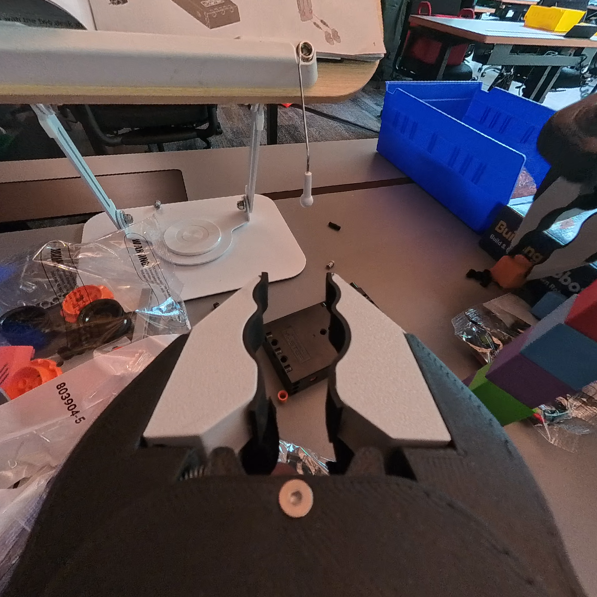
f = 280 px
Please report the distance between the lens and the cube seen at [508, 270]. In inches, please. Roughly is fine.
about 12 in
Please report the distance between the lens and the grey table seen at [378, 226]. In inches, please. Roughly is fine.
about 15 in
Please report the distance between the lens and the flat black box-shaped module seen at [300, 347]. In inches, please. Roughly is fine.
about 8 in
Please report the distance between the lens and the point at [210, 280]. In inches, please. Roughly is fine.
about 11 in
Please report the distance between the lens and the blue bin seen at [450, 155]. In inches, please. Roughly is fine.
about 15 in
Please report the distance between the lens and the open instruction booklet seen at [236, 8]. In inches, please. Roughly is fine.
about 7 in
